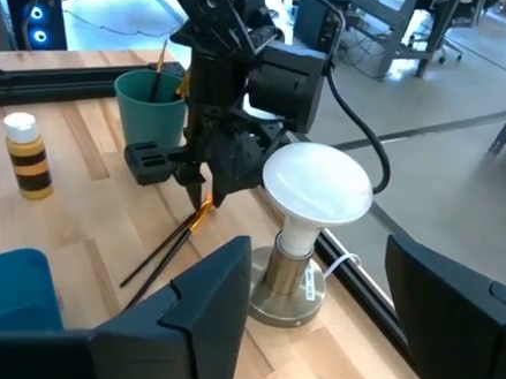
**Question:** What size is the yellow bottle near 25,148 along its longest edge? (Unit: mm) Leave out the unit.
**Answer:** 101

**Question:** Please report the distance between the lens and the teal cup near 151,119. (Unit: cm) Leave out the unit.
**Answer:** 44.2

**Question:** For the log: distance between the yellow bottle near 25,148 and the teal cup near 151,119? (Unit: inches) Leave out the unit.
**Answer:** 5.2

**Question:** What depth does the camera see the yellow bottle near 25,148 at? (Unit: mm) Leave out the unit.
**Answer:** 394

